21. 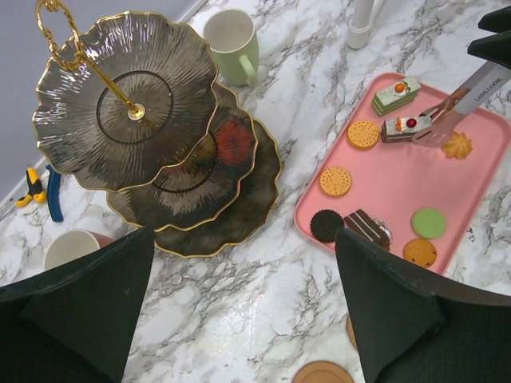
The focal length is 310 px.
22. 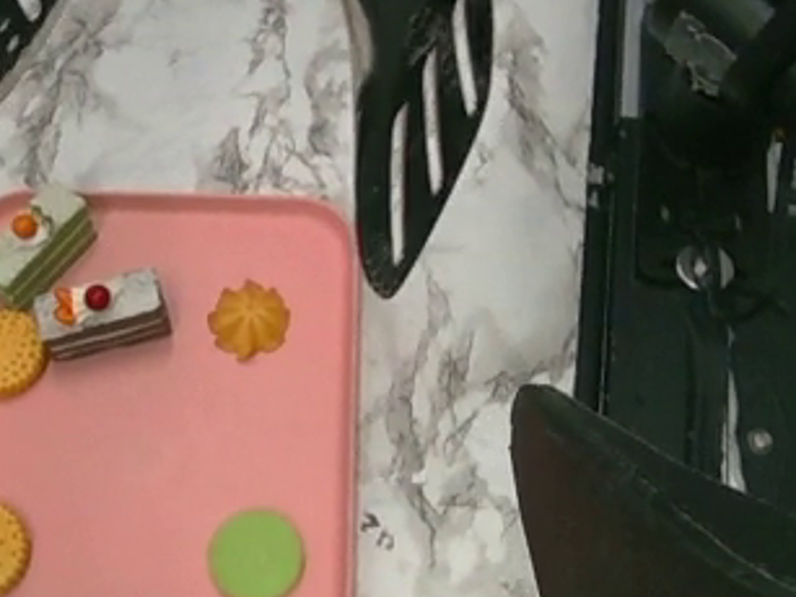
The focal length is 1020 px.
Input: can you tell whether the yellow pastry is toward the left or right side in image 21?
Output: Right
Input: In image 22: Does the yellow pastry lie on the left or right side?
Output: Left
